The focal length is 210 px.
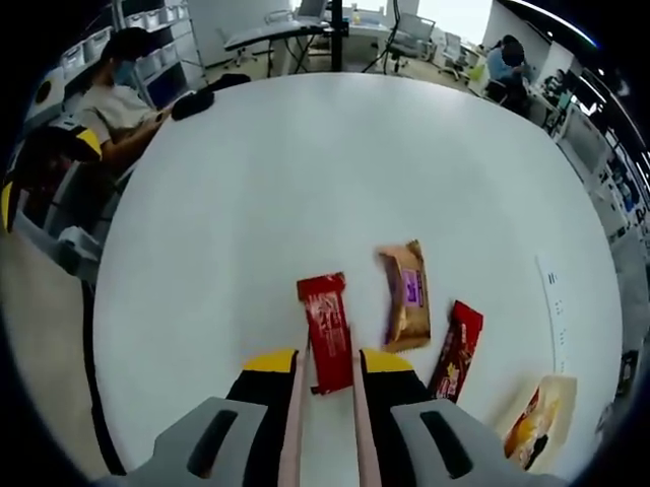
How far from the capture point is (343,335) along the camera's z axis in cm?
13.9

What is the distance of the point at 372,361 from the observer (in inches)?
3.44

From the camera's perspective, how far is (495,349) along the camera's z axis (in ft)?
0.450

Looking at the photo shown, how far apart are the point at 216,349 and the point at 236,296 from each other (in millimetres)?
47

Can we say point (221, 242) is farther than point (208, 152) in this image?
No

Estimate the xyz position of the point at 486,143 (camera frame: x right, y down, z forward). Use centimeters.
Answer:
(27.3, -18.5, 26.0)

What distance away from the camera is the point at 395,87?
0.320m

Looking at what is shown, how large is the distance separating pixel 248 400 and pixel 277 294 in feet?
0.343

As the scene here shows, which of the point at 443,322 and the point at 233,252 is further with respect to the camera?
the point at 233,252

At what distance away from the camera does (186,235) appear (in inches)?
7.10

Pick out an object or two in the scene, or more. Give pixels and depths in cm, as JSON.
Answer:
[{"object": "white table", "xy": [305, 172], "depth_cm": 21.1}, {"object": "flat red foil snack packet", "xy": [328, 331], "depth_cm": 13.9}]

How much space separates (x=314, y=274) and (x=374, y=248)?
54 mm

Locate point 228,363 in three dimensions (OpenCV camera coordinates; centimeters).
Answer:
(-7.7, 8.7, 13.6)

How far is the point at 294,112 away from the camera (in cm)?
26.5

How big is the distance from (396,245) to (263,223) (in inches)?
4.63

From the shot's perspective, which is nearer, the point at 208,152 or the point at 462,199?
the point at 462,199

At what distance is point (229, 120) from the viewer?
264 mm

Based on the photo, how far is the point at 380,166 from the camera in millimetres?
217
